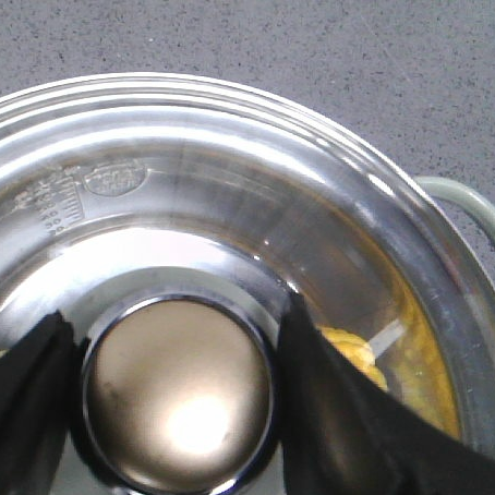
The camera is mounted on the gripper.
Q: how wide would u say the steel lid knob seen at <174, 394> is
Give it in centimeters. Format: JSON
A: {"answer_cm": 3.8}
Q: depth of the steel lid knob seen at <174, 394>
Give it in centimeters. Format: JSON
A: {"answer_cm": 10.4}
